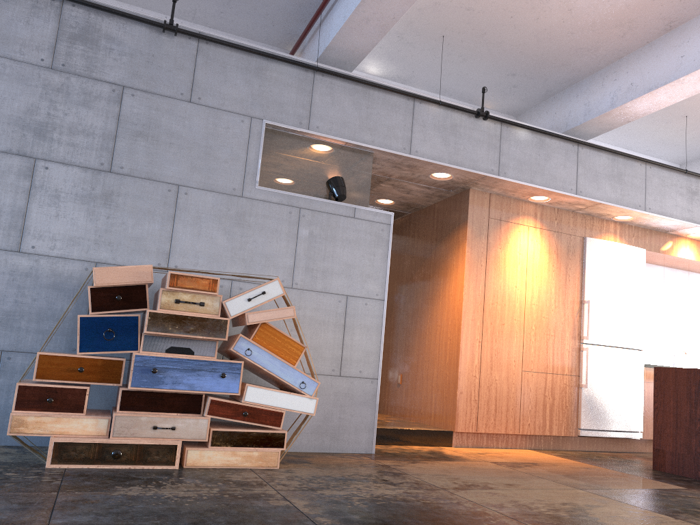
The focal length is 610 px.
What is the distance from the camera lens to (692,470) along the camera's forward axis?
5.33 meters

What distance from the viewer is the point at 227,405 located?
13.2 feet

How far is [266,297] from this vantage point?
419 cm

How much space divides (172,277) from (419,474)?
2209mm

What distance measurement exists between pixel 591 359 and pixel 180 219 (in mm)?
4728

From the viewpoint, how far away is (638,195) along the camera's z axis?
6.85 metres

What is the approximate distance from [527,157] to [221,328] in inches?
148

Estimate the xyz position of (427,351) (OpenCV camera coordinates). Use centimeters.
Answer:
(59, 86, 686)

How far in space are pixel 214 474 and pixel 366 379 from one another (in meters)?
1.80

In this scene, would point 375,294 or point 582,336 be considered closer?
point 375,294

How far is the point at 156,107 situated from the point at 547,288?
442 centimetres

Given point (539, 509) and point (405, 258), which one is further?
point (405, 258)

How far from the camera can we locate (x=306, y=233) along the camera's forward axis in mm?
5181

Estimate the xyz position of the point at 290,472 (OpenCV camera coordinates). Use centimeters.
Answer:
(-56, 131, 403)

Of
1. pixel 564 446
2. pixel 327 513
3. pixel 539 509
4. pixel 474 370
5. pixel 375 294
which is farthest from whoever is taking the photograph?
pixel 564 446

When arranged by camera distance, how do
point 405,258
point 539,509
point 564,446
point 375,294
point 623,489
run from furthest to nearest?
point 405,258 > point 564,446 > point 375,294 > point 623,489 > point 539,509

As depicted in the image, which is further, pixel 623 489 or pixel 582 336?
pixel 582 336

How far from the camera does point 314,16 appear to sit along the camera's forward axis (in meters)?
5.42

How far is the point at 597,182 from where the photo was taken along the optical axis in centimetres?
661

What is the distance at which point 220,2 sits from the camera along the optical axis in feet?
18.5

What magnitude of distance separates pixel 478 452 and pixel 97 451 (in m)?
3.54

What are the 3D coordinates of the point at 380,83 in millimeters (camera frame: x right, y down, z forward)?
(41, -1786, 5629)

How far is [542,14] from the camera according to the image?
17.8 feet
